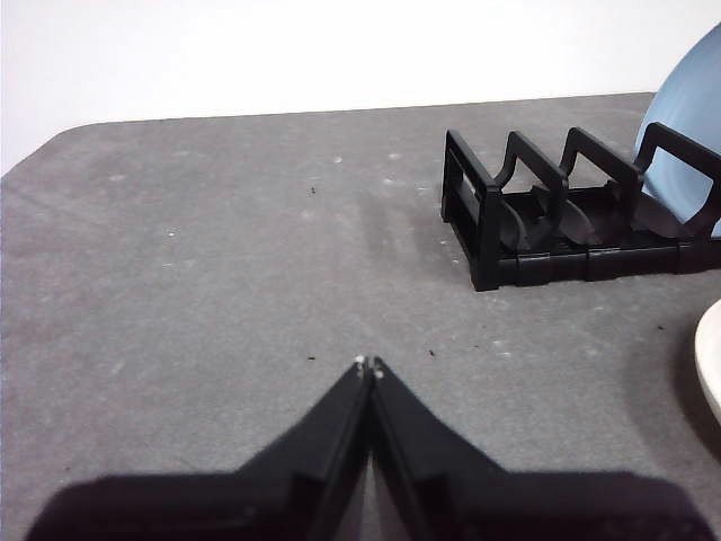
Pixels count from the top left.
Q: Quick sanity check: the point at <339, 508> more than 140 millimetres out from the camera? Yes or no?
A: no
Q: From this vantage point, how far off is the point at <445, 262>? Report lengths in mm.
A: 396 millimetres
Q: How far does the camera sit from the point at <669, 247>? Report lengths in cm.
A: 36.3 centimetres
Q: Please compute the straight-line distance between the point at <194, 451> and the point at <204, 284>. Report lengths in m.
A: 0.148 metres
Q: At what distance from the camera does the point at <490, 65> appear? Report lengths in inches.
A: 29.2 inches
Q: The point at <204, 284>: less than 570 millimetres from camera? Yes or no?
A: yes
